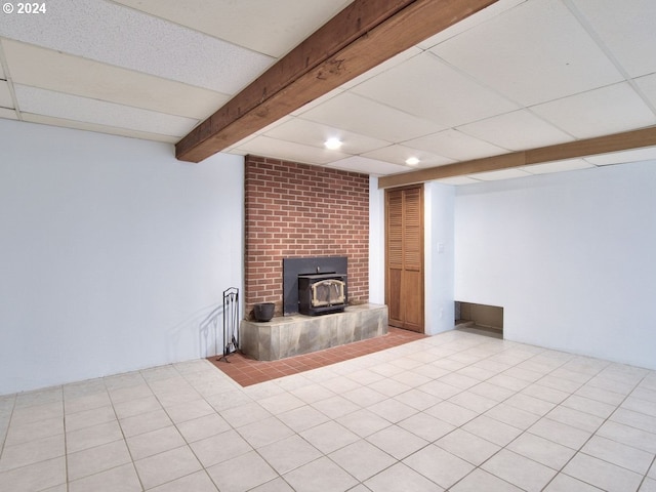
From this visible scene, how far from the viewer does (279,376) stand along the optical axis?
3637 mm

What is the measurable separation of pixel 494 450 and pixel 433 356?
6.53ft

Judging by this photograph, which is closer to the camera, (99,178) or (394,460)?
(394,460)

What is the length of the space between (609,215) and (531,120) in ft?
6.94

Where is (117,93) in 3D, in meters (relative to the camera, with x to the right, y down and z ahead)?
(-1.57, -1.14, 2.58)

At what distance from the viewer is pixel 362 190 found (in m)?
5.70

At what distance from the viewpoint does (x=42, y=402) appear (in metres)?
3.01

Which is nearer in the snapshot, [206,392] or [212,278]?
[206,392]

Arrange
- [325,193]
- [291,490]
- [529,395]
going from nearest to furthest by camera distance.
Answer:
[291,490], [529,395], [325,193]

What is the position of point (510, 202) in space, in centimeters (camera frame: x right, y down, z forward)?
(266, -63, 503)

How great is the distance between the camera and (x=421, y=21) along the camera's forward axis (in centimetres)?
143

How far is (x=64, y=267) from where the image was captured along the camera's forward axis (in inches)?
133

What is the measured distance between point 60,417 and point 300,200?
11.2ft

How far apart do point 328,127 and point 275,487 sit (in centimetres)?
283

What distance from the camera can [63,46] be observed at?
6.44 feet

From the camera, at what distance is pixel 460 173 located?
4.67m

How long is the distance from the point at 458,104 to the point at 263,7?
1.69 meters

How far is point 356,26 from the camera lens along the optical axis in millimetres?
1585

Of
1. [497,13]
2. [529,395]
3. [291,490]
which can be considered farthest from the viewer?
[529,395]

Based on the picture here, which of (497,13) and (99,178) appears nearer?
(497,13)

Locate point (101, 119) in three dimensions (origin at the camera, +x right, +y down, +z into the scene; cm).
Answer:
(-205, -115, 313)

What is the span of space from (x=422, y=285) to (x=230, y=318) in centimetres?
292

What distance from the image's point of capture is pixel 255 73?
2.29 m
